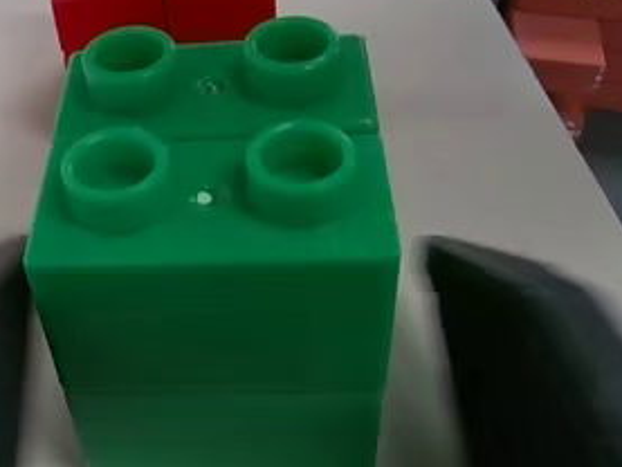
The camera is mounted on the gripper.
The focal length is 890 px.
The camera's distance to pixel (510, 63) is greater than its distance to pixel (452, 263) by 0.048 m.
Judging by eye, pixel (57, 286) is 0.081 m from the camera.
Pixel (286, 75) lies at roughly 0.093 m from the camera.
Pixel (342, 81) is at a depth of 0.097 m.
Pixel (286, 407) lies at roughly 0.094 m from the camera.
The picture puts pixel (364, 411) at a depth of 0.096 m.
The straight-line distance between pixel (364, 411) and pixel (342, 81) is 0.035 m.
